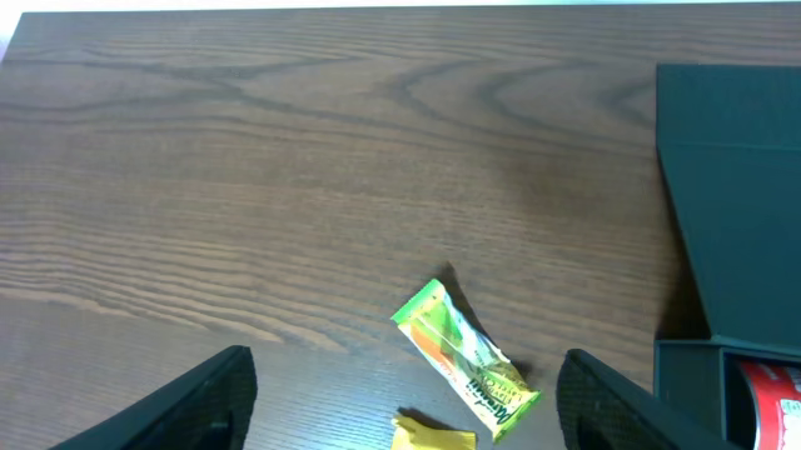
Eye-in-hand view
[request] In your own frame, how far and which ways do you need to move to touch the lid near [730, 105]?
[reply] right 0.278 metres; up 0.013 metres; forward 0.283 metres
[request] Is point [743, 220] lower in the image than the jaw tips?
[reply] no
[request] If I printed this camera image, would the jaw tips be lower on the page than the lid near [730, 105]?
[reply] yes
